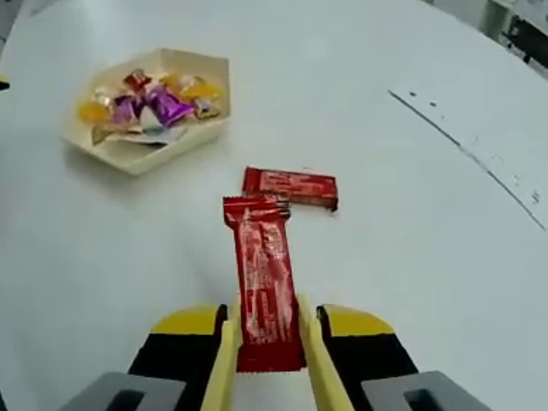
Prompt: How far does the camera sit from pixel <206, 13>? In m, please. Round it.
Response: The z-distance from the camera to pixel <206, 13> is 0.51 m.

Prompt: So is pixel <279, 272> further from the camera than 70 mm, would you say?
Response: Yes.

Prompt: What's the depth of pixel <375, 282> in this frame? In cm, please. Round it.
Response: The camera sees pixel <375, 282> at a depth of 23 cm.

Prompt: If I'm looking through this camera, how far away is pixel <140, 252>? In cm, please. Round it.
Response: The distance between the lens and pixel <140, 252> is 23 cm.

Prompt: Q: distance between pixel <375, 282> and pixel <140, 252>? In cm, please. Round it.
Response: The distance of pixel <375, 282> from pixel <140, 252> is about 20 cm.

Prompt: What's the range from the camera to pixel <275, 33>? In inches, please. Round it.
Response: From the viewpoint of this photo, pixel <275, 33> is 18 in away.

